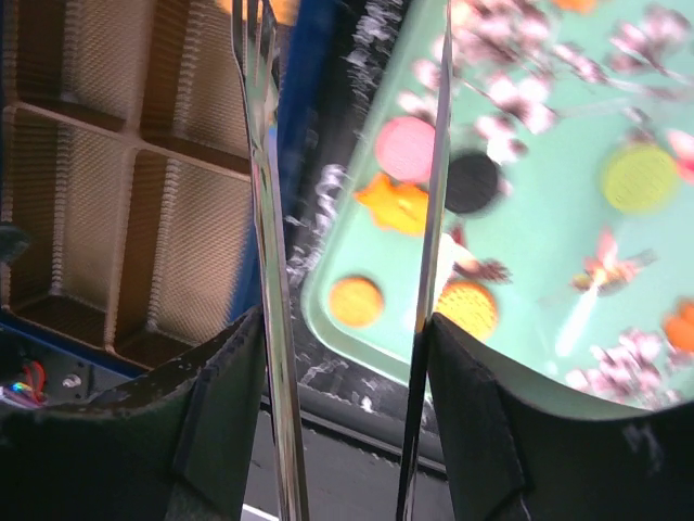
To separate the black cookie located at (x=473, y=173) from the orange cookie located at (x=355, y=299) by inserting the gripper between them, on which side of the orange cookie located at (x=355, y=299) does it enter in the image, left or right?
right
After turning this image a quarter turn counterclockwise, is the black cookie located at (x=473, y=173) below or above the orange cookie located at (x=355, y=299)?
above
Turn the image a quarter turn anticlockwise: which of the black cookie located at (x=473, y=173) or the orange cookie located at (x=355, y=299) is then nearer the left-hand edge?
the black cookie
